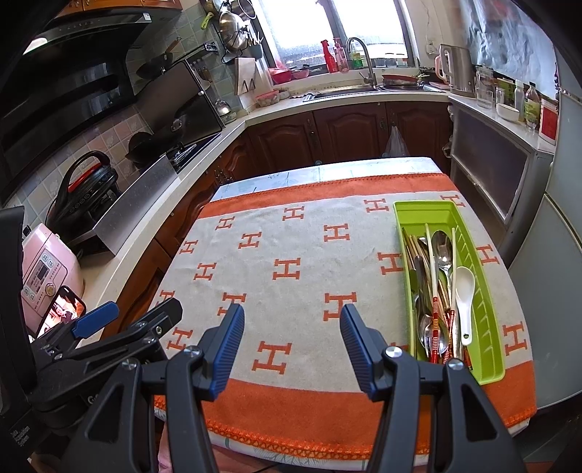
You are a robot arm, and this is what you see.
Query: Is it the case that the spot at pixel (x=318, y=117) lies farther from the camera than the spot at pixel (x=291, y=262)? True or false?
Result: True
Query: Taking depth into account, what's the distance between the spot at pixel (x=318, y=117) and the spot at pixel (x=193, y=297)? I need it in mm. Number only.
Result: 984
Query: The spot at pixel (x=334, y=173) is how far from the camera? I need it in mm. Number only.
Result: 553
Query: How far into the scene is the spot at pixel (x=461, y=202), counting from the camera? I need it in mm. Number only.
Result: 358
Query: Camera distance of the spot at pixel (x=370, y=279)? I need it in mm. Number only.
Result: 312
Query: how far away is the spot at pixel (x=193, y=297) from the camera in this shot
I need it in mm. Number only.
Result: 384
